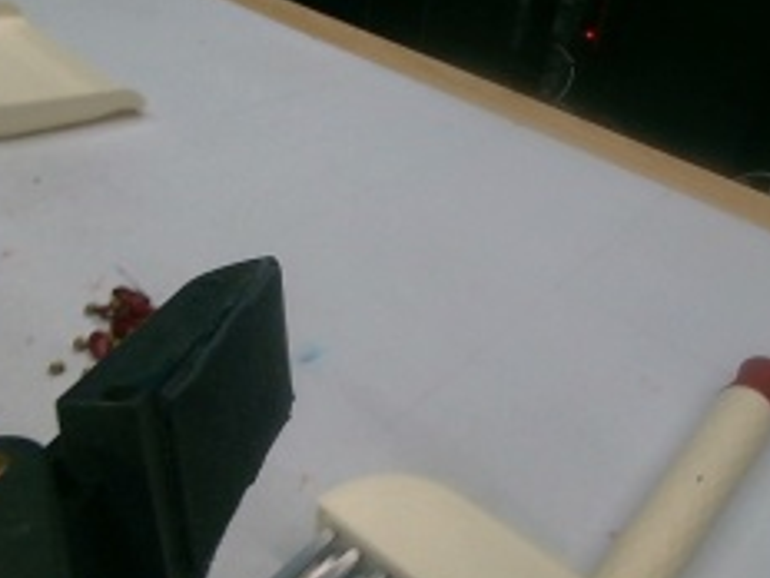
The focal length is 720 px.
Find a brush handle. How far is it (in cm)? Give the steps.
Pixel: (652, 549)
Edges: (671, 467), (724, 501)
Apparent size = sqrt((724 - 671)^2 + (501 - 467)^2) = 63 px
Actual size ≈ 2.0 cm
Depth = focal length * actual size / apparent size = 720 * 2.0 / 63 = 22.9 cm
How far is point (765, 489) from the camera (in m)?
0.262
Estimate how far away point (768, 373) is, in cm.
29.3
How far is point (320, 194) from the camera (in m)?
0.379
